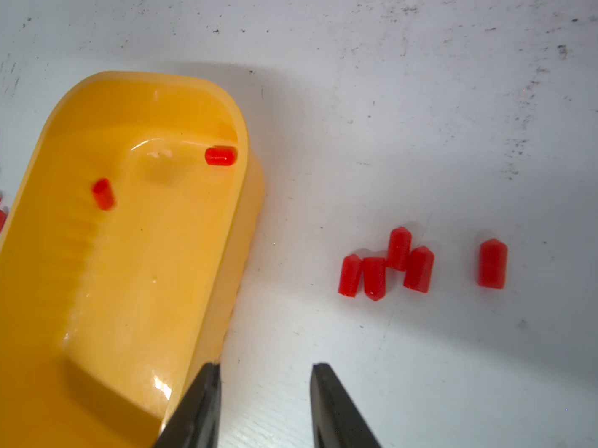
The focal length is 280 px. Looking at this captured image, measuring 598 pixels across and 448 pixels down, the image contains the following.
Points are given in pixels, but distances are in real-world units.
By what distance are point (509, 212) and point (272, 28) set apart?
0.684ft

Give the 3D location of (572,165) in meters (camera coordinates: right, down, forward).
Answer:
(0.148, -0.030, 0.179)

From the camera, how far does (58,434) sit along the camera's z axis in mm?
171

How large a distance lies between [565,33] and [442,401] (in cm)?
21.4

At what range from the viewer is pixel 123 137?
219 mm

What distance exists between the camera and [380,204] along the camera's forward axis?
19.1cm

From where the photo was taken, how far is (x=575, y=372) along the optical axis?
16.2cm

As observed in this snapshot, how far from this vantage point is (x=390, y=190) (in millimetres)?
192

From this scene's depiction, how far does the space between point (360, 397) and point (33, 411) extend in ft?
0.718

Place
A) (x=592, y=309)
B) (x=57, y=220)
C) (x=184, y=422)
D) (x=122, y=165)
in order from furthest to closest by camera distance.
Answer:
(x=122, y=165), (x=57, y=220), (x=592, y=309), (x=184, y=422)

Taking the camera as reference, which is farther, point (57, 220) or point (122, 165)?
point (122, 165)

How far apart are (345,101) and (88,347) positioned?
0.264m

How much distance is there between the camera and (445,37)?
205mm

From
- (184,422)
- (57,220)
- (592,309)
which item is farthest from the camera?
(57,220)

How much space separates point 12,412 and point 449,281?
11.31 inches

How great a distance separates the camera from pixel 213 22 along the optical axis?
245mm

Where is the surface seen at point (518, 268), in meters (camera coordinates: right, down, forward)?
(0.117, 0.022, 0.173)

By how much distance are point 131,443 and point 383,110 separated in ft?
0.900

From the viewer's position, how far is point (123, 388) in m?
0.195

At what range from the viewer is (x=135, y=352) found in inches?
7.80

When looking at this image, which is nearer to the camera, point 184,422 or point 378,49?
point 184,422

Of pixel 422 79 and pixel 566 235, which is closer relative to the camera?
pixel 566 235

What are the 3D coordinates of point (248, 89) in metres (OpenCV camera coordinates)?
(-0.042, -0.102, 0.225)
